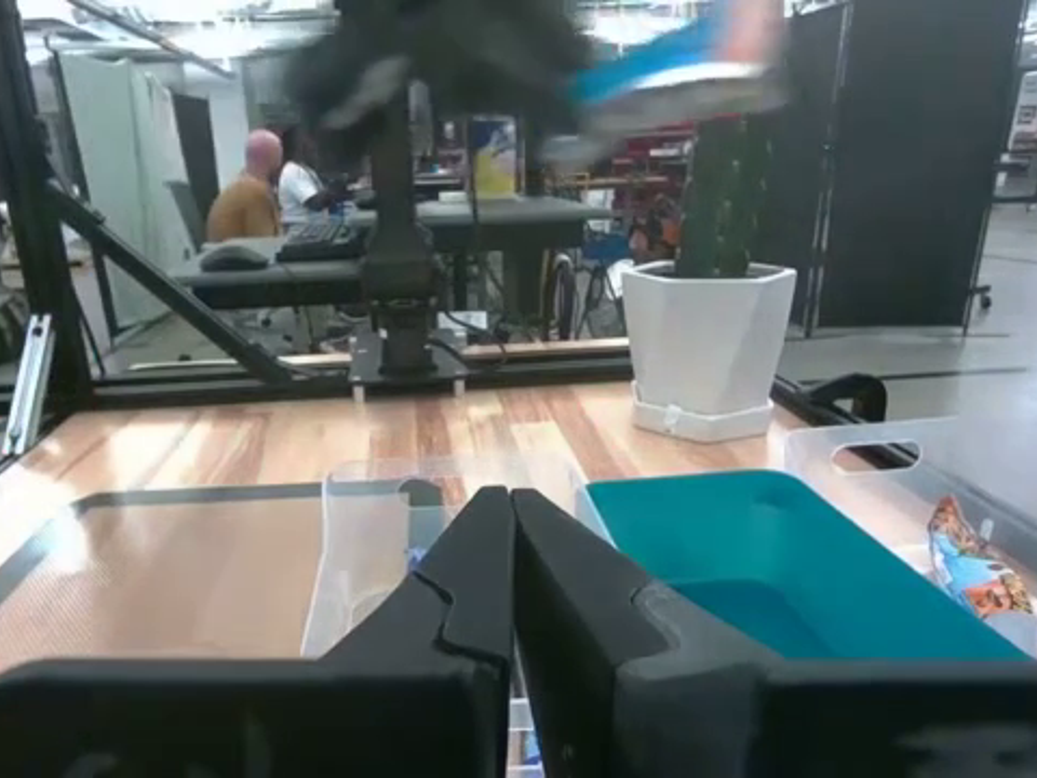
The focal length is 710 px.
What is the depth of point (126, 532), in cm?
49.9
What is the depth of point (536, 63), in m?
0.29
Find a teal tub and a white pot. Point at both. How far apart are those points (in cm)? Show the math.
Teal tub: pixel (733, 532), depth ≈ 40.5 cm
White pot: pixel (705, 323), depth ≈ 58.8 cm
Difference in the image plane ≈ 14.9 cm
Depth difference = 58.8 - 40.5 = 18.3 cm
Distance = √(difference in the image plane² + depth difference²) = √(14.9² + 18.3²) = 23.6 cm
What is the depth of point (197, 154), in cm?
341.8
